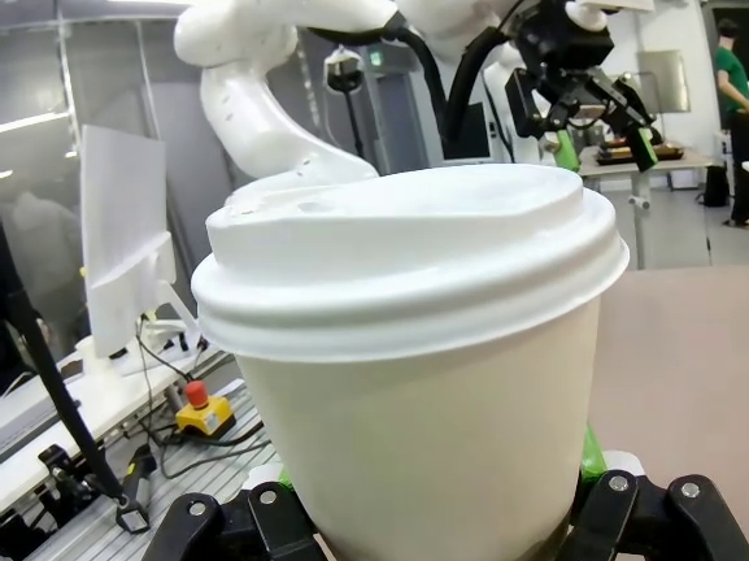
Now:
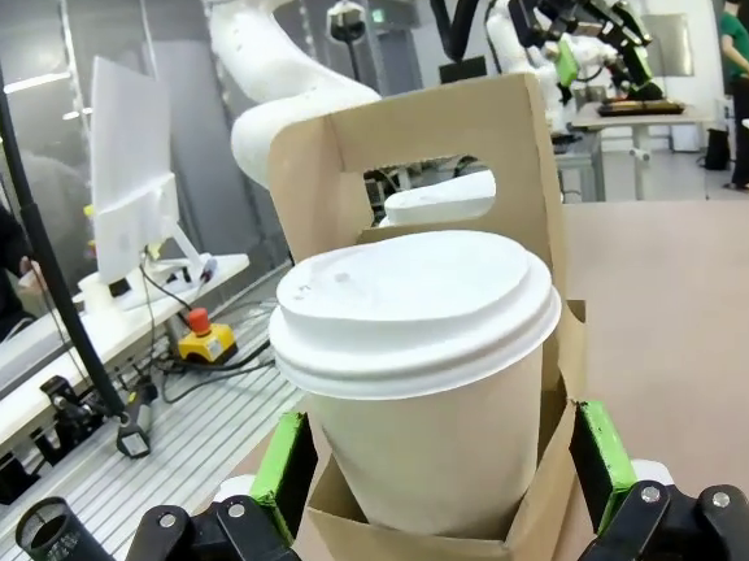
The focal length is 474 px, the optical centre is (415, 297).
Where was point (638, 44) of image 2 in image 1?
[642, 125]
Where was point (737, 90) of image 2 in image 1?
[734, 125]
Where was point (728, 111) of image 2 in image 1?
[726, 146]
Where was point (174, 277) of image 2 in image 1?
[171, 343]
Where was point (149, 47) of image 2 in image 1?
[148, 92]
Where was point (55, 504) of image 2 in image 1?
out of view
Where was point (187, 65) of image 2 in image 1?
[186, 110]
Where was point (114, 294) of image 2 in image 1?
[111, 357]
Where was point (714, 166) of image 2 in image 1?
[713, 203]
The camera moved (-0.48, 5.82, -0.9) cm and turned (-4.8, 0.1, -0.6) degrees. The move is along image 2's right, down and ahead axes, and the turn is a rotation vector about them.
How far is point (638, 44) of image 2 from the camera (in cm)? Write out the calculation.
In image 1: (642, 125)
Lens distortion: too large to triangulate
Depth by eye ≈ 39.0 cm
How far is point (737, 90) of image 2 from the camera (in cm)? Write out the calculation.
In image 1: (734, 125)
Lens distortion: too large to triangulate
Depth by eye ≈ 310.6 cm
